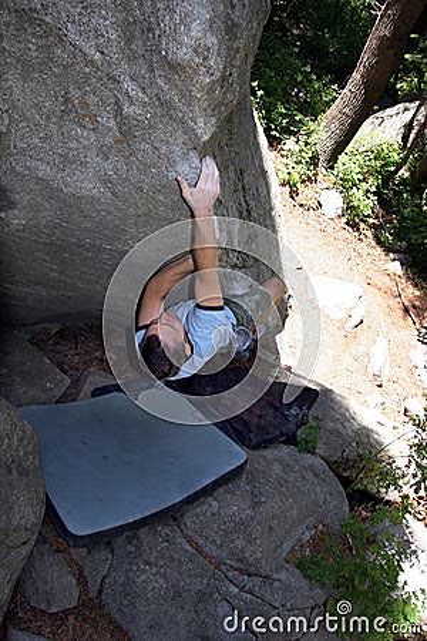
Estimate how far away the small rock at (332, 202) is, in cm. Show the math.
Opposite edges: (331, 189), (331, 219)
True span ≈ 33.2 cm
Span in pixels = 219 - 189 = 30 px
Focal length ≈ 650 px
Distance from the camera = focal length × true span / span in pixels = 650 × 33.2 / 30 = 719.3 cm
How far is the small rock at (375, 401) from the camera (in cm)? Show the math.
Opposite edges: (367, 402), (386, 402)
True span ≈ 15.7 cm
Span in pixels = 386 - 367 = 19 px
Distance from the camera = focal length × true span / span in pixels = 650 × 15.7 / 19 = 537.1 cm
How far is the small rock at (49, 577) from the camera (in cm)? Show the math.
Opposite edges: (47, 544), (47, 612)
True span ≈ 28.4 cm
Span in pixels = 612 - 544 = 68 px
Distance from the camera = focal length × true span / span in pixels = 650 × 28.4 / 68 = 271.5 cm
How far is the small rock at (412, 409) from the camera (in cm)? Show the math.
Opposite edges: (403, 404), (424, 404)
True span ≈ 17.8 cm
Span in pixels = 424 - 403 = 21 px
Distance from the camera = focal length × true span / span in pixels = 650 × 17.8 / 21 = 551.0 cm
